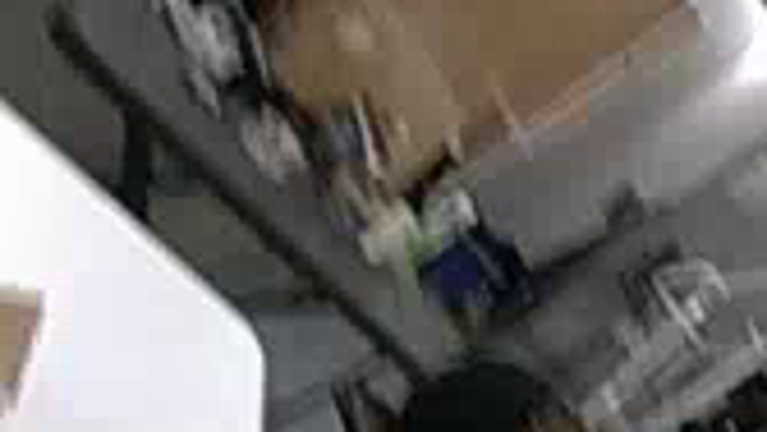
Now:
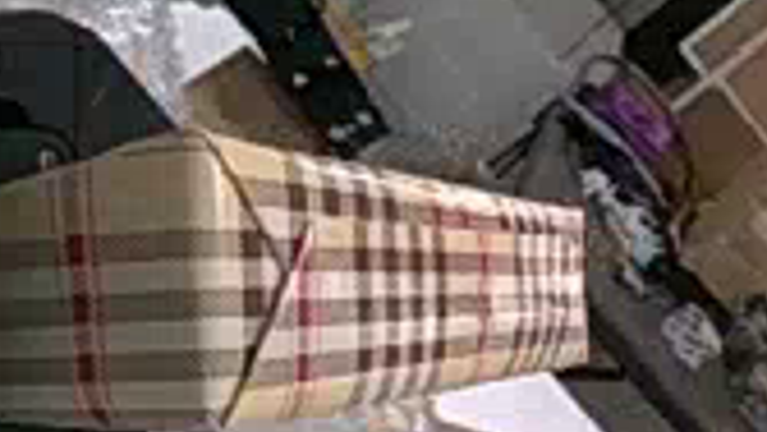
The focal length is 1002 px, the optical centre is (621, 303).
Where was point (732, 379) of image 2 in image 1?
[321, 186]
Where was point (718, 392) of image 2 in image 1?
[305, 199]
